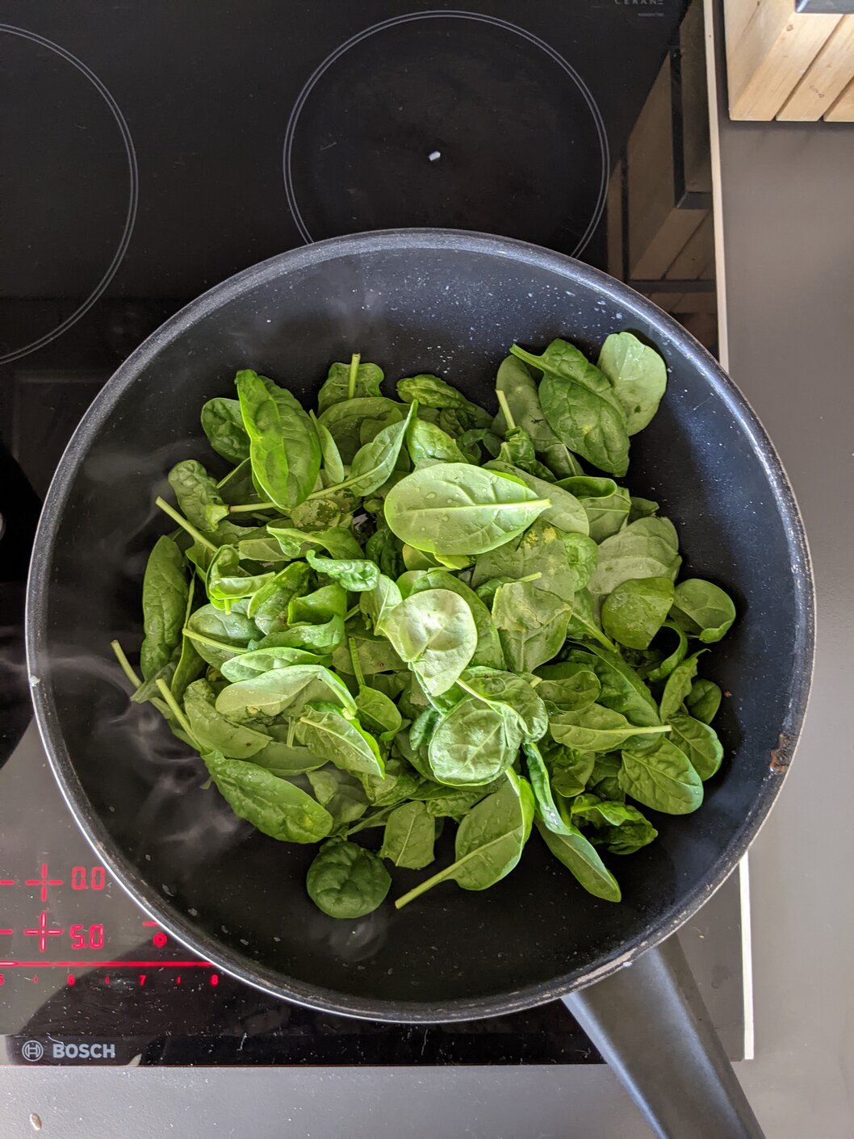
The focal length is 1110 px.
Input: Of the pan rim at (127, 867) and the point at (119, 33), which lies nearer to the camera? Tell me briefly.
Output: Going with the pan rim at (127, 867).
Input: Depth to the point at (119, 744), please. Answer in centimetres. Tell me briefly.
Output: Around 42.1 centimeters.
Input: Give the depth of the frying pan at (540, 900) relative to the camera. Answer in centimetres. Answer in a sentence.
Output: It's about 43.2 centimeters away.
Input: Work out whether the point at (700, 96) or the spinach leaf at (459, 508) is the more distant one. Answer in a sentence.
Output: The farther one is the point at (700, 96).
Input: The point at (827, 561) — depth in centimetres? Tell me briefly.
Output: Somewhere near 49.3 centimeters.
